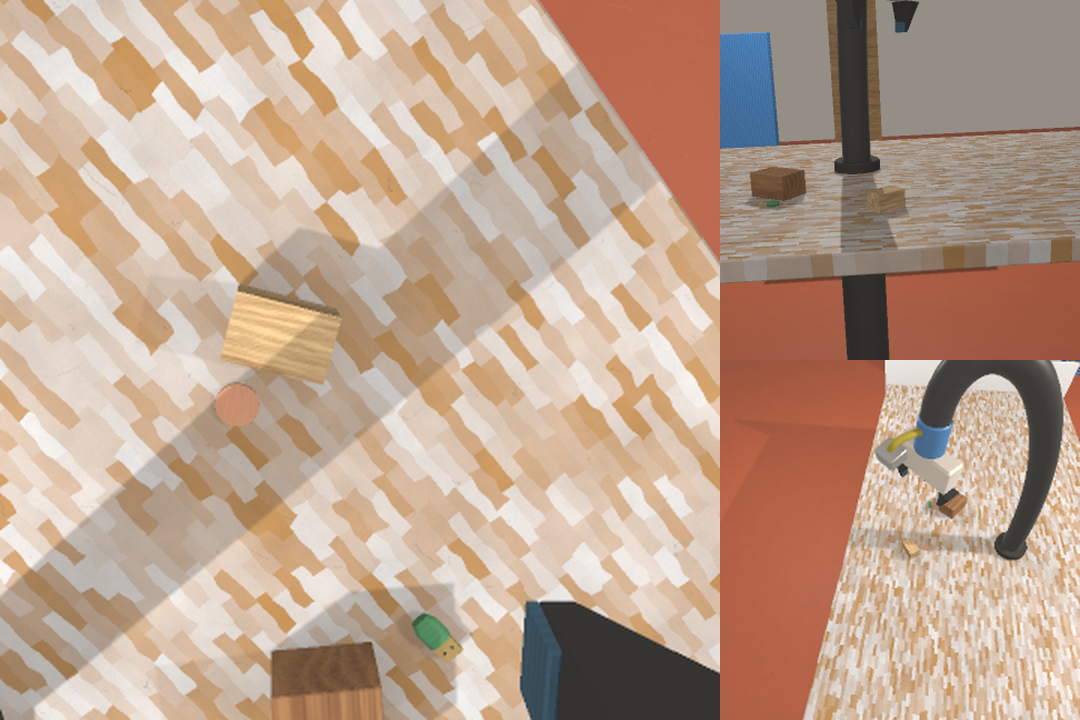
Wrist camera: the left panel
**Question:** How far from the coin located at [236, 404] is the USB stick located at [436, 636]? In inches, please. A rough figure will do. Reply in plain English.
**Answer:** The 3D distance between the USB stick located at [436, 636] and the coin located at [236, 404] comes to 7 in.

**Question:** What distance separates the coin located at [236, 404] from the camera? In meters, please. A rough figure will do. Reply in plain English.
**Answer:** The coin located at [236, 404] is at a depth of 0.39 m.

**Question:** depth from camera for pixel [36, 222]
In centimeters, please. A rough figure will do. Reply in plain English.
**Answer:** Pixel [36, 222] sits 36 cm from the camera.

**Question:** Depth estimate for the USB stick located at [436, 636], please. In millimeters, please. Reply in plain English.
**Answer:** Looking through the camera, the USB stick located at [436, 636] is about 423 mm away.

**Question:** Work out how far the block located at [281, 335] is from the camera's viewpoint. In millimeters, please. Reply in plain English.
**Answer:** The camera is separated from the block located at [281, 335] by 359 mm.

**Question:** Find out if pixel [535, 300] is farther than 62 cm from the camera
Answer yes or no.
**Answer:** No.

